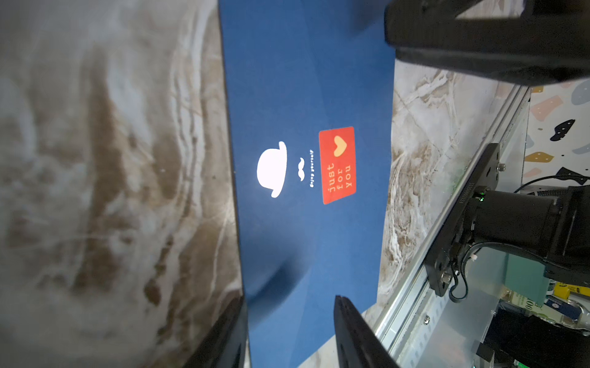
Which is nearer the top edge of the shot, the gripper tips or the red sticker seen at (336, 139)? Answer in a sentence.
The red sticker seen at (336, 139) is nearer the top of the shot than the gripper tips.
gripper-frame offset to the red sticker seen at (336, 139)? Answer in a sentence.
Using the gripper's own axes, the move from the fingertips to the red sticker seen at (336, 139) is 2.4 centimeters to the right, 6.1 centimeters up and 4.9 centimeters forward.
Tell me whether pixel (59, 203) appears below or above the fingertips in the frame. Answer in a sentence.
In the frame, pixel (59, 203) is above the fingertips.
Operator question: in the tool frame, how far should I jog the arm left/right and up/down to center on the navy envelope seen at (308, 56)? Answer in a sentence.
The in-plane displacement from the gripper axis to the navy envelope seen at (308, 56) amounts to 0.8 centimeters to the right and 9.7 centimeters up.
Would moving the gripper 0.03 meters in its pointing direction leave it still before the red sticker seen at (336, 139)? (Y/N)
Y.
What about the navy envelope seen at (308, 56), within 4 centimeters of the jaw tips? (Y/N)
N.
